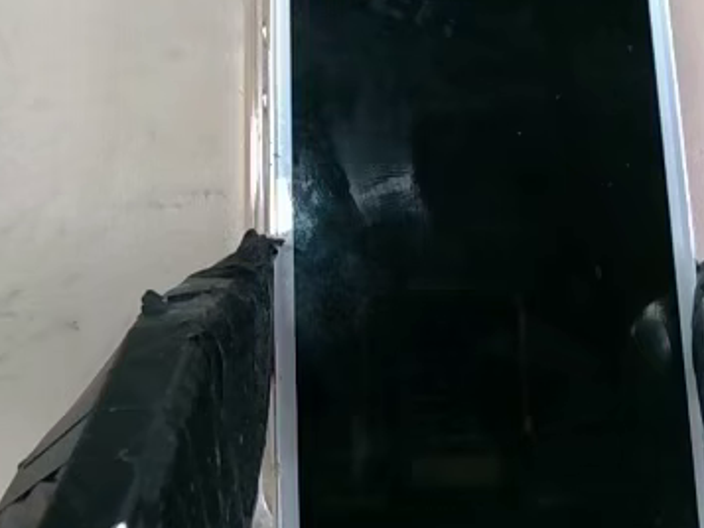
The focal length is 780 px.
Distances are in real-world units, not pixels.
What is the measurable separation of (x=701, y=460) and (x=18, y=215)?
0.097m

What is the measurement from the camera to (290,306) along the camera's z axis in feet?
0.340

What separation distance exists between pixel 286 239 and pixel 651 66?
0.182 ft

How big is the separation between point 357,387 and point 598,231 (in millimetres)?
37

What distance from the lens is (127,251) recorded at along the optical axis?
11.1 cm

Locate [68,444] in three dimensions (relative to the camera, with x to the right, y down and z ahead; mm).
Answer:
(-23, 14, 64)

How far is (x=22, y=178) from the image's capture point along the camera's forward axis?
11.2 centimetres

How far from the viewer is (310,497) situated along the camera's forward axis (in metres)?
0.099

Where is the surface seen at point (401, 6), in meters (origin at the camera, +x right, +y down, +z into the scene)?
(0.007, -0.036, 0.107)

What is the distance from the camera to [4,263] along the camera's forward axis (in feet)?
0.365

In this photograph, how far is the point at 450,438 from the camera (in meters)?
0.098

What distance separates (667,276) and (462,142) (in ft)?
0.105

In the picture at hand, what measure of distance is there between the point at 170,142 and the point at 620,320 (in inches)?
2.61

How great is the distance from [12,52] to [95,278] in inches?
1.39

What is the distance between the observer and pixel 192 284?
0.311 ft

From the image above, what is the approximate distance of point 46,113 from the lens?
0.113 meters

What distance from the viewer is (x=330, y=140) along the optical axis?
0.106 m

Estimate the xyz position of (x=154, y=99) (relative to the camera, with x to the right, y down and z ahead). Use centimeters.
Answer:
(-2.8, -2.4, 11.3)
